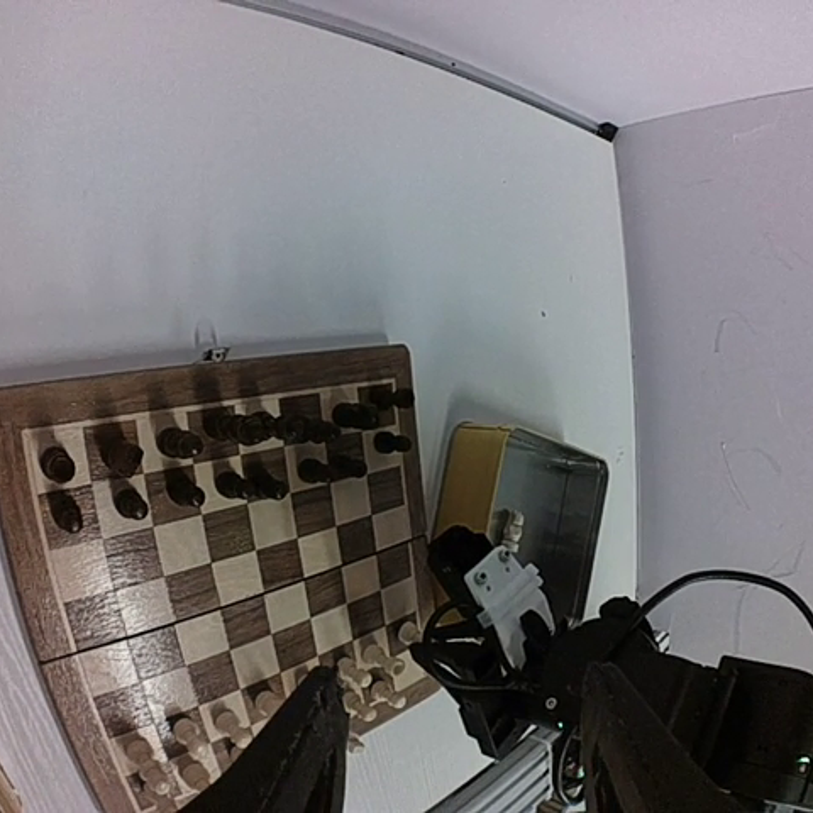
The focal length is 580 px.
Check whether the white pawn at (376, 659) sits less than 40 cm away from the jaw tips. -> Yep
left or right of the gripper, the board at (173, 613)? -> Left
Forward distance along the tool axis, fingertips to the board at (173, 613)? -> 14.3 cm
